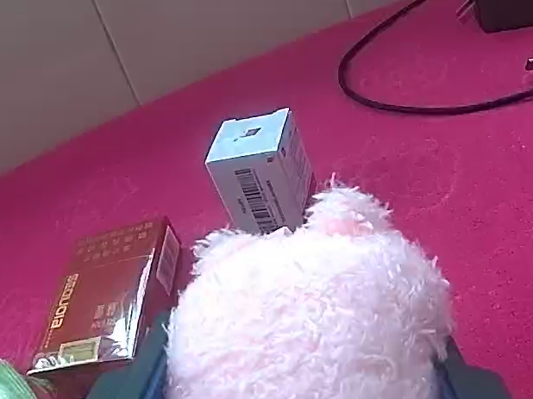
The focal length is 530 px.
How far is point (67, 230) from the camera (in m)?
0.31
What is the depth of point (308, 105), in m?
0.34
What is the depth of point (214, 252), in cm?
10.4
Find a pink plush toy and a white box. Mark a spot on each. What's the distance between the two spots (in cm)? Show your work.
Pink plush toy: pixel (306, 340), depth ~ 8.2 cm
White box: pixel (259, 165), depth ~ 21.7 cm
Offset across the image ~ 3.7 cm
Depth offset = 21.7 - 8.2 = 13.5 cm
Distance = sqrt(offset across the image**2 + depth offset**2) = sqrt(3.7**2 + 13.5**2) = 14.0 cm
